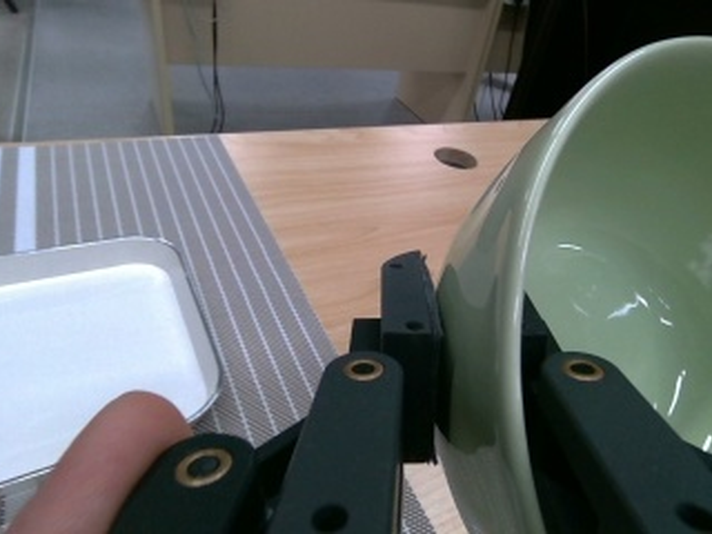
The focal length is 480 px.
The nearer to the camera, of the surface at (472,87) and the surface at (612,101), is the surface at (612,101).
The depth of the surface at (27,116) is 176 cm.
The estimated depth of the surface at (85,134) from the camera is 174 cm.
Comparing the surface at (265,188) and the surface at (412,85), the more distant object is the surface at (412,85).
